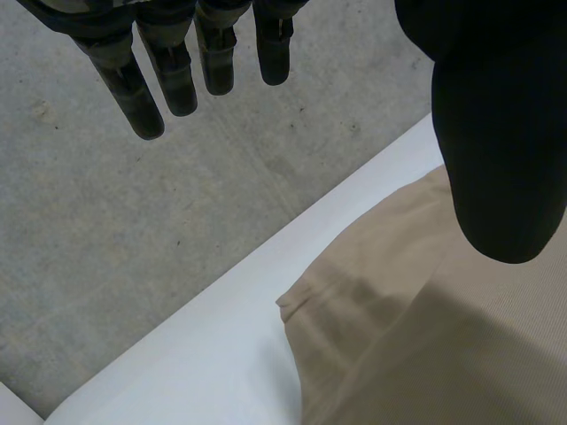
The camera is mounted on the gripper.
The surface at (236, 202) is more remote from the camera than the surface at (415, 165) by 14.0 centimetres.
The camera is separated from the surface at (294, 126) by 68.8 centimetres.
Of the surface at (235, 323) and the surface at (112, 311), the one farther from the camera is the surface at (112, 311).
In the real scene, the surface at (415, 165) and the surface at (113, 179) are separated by 50.2 centimetres, point to point.
